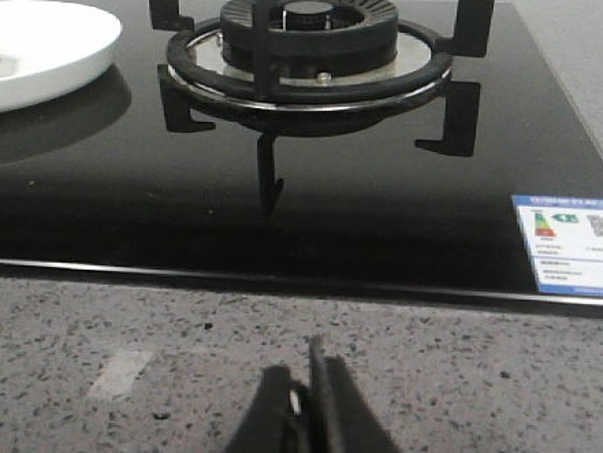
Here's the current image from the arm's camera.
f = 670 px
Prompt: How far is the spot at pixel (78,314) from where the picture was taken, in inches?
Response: Approx. 8.7 inches

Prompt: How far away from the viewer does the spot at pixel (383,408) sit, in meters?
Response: Approx. 0.186 meters

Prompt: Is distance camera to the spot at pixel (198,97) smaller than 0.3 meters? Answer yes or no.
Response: No

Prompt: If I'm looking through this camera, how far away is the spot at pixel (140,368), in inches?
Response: Approx. 7.8 inches

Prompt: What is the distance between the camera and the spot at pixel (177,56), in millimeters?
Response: Approx. 402 millimeters

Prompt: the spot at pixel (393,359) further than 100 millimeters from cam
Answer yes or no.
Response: Yes

